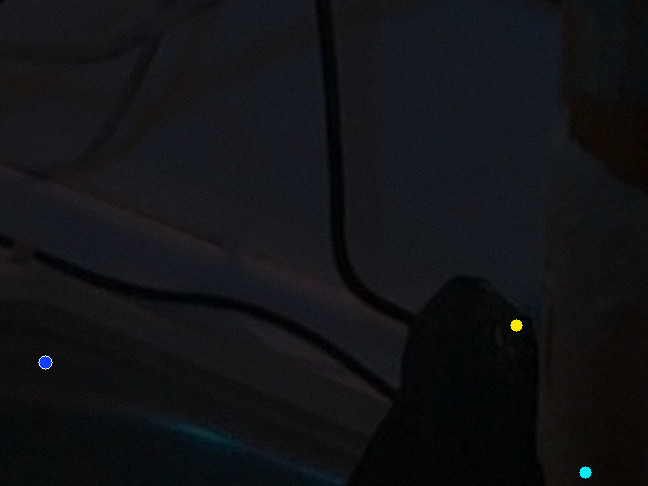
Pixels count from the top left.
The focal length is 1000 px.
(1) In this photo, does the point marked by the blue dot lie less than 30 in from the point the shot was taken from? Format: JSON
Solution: {"estimate": true}
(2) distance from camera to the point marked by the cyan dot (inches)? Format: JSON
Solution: {"estimate_in": 2.4}
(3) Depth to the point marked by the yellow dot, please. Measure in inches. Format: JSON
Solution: {"estimate_in": 3.2}
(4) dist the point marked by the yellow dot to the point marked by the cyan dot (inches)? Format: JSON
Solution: {"estimate_in": 0.9}
